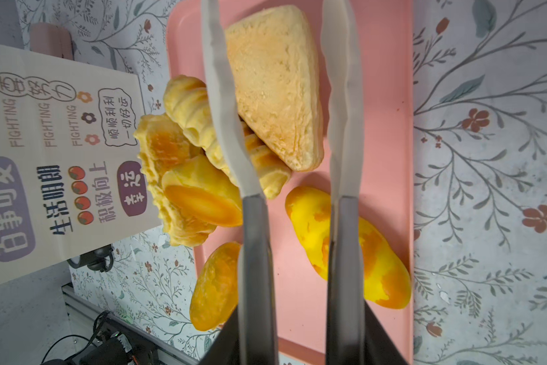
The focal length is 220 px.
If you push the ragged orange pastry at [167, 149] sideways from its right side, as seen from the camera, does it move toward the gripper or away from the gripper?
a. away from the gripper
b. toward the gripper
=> a
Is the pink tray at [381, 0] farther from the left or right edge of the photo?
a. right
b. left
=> b
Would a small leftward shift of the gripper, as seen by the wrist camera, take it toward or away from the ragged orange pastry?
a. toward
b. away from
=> a
